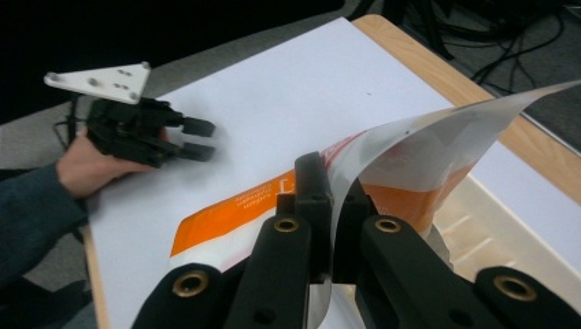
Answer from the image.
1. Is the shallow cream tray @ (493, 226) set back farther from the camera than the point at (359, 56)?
no
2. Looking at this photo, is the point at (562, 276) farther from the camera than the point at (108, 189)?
no
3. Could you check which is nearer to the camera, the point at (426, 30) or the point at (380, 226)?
The point at (380, 226), by the look of it.
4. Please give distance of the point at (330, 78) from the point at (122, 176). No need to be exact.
Straight line: 34 centimeters.
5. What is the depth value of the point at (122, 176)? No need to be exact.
Looks like 41 centimeters.
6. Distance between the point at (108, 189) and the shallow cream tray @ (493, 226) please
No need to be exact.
Estimated: 47 centimeters.
